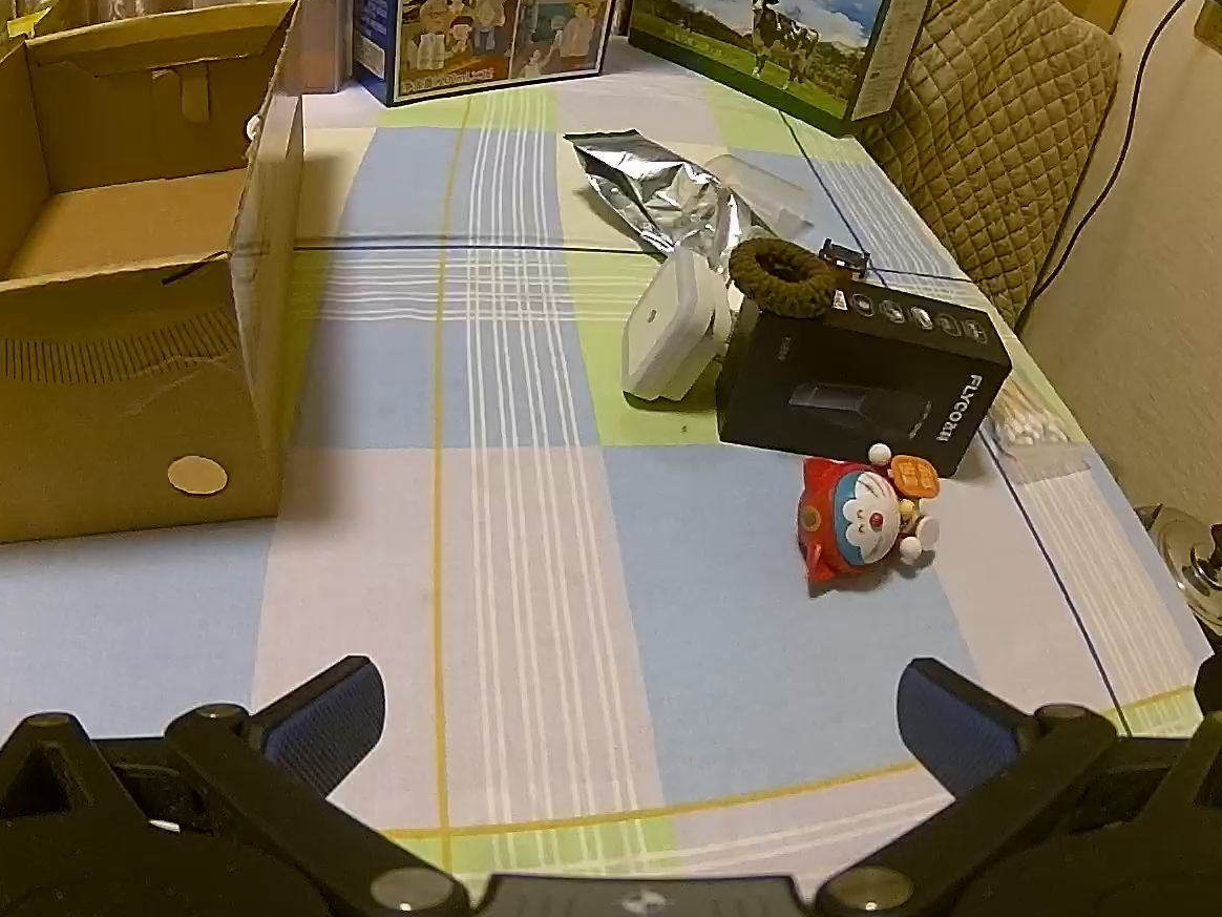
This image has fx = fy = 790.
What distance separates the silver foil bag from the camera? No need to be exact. 49 centimeters.
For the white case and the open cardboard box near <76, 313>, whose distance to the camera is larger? The white case.
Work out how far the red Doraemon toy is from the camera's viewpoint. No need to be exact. 31 centimeters.
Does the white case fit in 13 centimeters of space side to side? Yes.
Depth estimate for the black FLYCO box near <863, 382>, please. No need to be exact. 35 centimeters.
